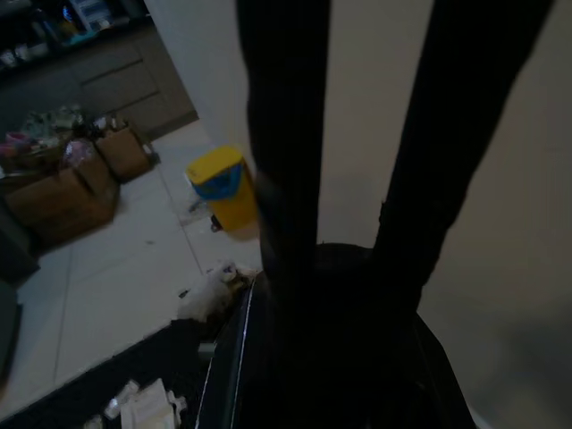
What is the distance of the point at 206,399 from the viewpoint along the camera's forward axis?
0.218ft

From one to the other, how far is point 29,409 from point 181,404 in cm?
48.2

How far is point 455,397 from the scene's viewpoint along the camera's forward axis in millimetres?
68

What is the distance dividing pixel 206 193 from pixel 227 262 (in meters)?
0.321

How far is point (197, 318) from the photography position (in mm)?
1006

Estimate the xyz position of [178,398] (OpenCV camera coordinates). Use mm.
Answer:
(-263, 460, 882)

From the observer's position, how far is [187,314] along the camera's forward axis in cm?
100.0

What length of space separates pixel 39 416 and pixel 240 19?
126.8 cm

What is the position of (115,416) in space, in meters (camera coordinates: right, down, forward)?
(-0.423, 0.512, 0.897)

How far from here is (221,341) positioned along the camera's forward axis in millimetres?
79

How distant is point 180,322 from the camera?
107.9 cm

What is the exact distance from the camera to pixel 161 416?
854 millimetres

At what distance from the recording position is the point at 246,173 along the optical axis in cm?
131.0

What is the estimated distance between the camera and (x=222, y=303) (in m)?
1.026

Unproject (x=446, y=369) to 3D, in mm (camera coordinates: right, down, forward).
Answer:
(32, 32, 73)
